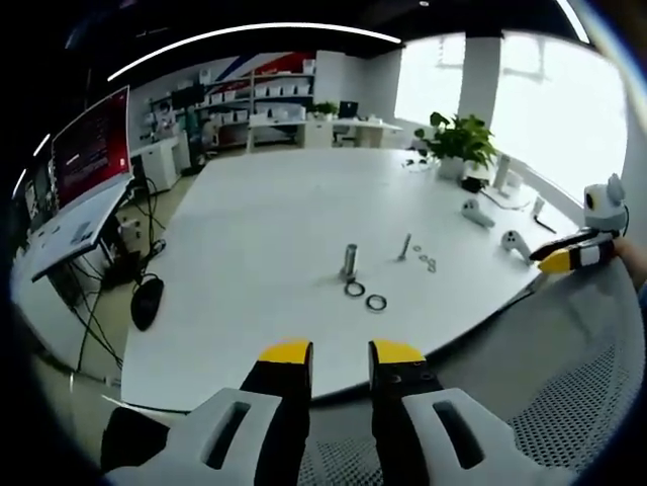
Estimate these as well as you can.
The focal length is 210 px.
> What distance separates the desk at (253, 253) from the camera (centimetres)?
41.4
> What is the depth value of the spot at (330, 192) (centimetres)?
66.1
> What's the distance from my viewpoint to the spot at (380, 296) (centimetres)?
34.9
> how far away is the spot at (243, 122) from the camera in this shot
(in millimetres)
4423
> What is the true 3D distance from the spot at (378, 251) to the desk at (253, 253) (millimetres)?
260
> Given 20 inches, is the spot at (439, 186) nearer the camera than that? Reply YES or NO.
NO
